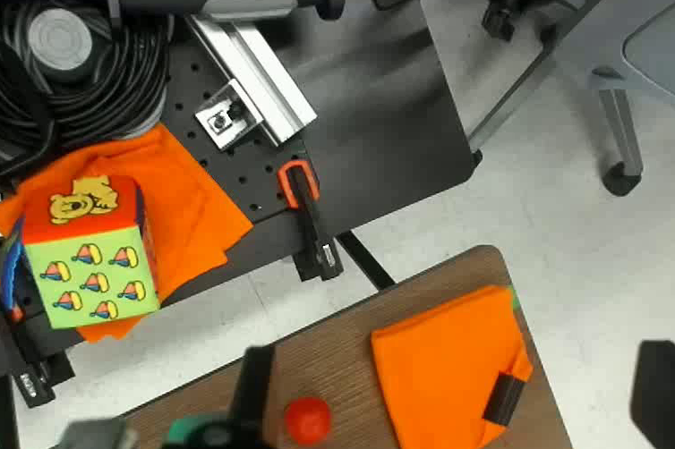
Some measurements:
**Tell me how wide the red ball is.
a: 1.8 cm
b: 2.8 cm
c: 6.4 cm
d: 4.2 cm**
d

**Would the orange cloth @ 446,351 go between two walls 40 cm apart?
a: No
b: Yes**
b

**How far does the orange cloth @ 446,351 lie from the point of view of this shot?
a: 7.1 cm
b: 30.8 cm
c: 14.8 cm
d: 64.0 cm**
d

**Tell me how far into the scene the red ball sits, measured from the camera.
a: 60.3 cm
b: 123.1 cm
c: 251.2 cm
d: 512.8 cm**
a

